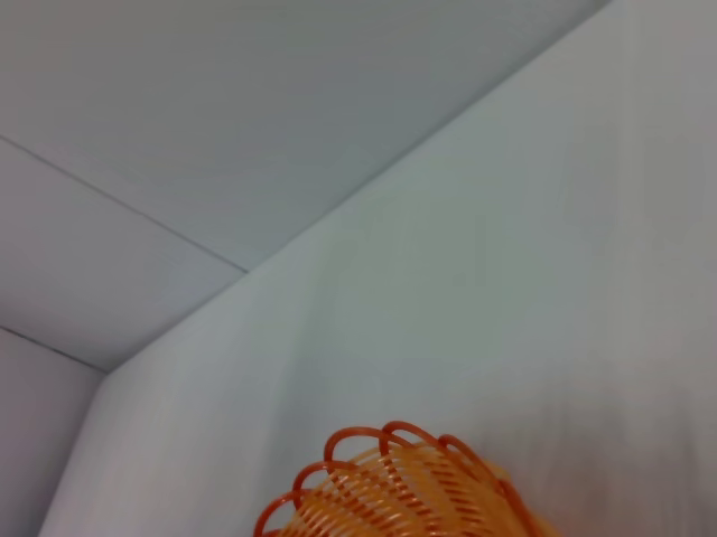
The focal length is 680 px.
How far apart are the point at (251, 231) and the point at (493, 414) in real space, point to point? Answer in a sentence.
The vector from the point at (251, 231) to the point at (493, 414) has a length of 34.4 centimetres.
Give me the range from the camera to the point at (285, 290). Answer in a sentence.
Along the camera's viewing axis, the point at (285, 290) is 55.7 centimetres out.
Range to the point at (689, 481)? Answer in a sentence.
Relative to the camera, the point at (689, 481) sits at a depth of 21.2 centimetres.
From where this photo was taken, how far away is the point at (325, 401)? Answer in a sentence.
The distance from the camera to the point at (325, 401) is 41.9 centimetres.
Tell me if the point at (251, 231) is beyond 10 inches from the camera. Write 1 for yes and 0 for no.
1
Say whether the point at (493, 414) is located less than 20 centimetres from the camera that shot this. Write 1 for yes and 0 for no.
0
